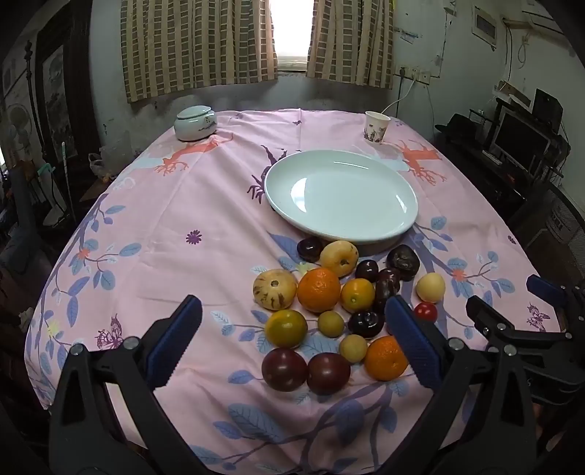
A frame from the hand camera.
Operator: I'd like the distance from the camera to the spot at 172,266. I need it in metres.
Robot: Roughly 0.267m
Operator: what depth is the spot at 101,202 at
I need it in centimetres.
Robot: Roughly 34.5cm
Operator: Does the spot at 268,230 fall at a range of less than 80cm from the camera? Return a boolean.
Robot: True
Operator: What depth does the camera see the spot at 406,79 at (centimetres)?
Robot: Roughly 97.9cm
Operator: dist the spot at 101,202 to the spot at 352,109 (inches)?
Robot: Roughly 50.5in
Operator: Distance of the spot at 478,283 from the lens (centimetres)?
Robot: Roughly 24.1cm
